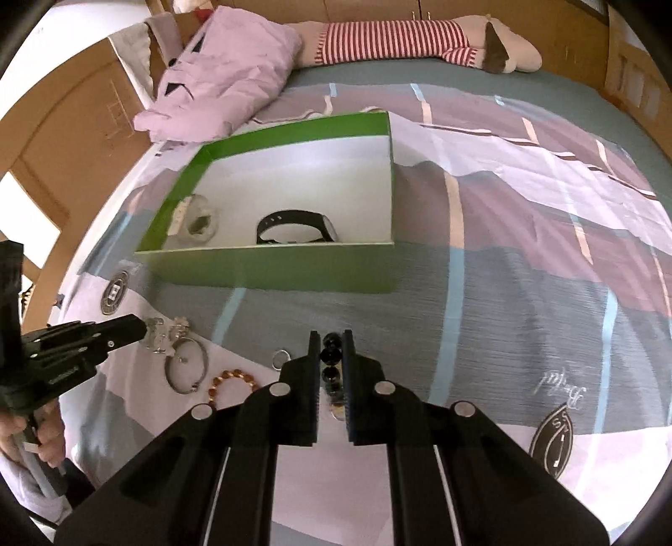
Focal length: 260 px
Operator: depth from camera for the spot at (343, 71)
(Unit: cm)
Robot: 60.7
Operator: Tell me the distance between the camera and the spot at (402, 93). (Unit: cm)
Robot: 42.8
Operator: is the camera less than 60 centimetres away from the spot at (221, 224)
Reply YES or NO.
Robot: YES
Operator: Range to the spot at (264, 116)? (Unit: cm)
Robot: 49.1
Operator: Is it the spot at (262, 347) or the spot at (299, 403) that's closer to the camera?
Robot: spot at (299, 403)
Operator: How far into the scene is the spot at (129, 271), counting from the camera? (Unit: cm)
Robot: 32.2
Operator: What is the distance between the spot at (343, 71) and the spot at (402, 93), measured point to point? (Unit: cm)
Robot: 31.5
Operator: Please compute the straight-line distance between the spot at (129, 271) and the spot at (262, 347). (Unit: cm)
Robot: 29.1
